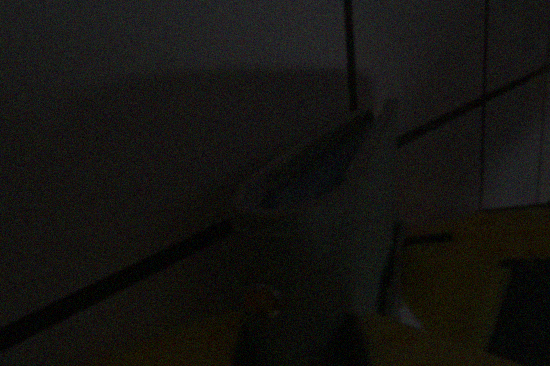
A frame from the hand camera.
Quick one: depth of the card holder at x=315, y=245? 7.5 centimetres.
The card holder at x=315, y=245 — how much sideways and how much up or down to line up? 0.2 centimetres to the right, then 2.8 centimetres up.
